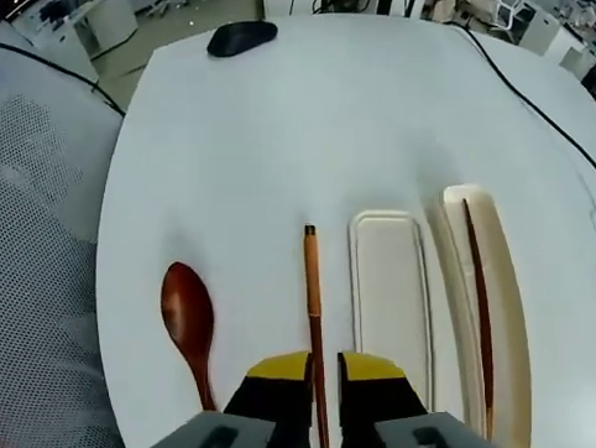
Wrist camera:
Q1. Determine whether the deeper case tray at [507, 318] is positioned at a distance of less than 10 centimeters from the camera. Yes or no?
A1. no

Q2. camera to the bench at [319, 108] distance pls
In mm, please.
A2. 240 millimeters

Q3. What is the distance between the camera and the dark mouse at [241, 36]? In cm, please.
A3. 27.8 centimeters

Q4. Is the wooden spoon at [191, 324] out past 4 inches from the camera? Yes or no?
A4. yes

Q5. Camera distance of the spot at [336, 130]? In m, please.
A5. 0.227 meters

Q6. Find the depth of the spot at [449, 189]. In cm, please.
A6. 17.1 centimeters

